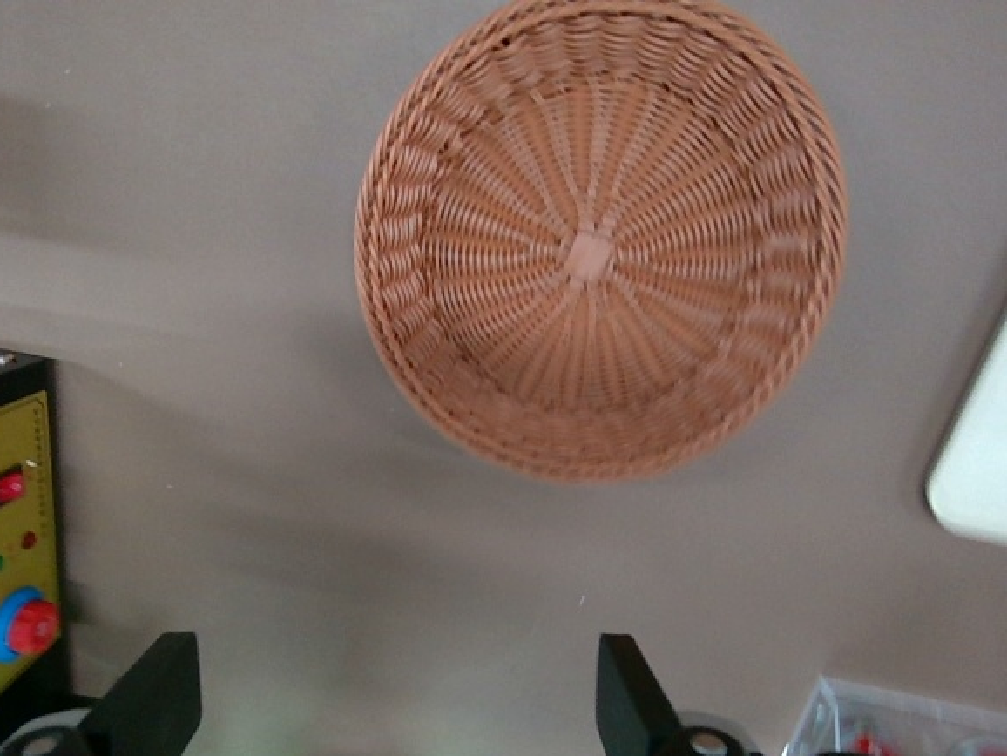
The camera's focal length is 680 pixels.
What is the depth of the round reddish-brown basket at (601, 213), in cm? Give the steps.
Real span ≈ 28.8 cm
Opposite edges: (356, 240), (844, 240)
Apparent span = 844 − 356 = 488 px
Depth = focal length × real span ÷ apparent span = 680 × 28.8 ÷ 488 = 40.1 cm
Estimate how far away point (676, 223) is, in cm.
43.4
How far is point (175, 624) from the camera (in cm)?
59.3
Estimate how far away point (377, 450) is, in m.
0.521
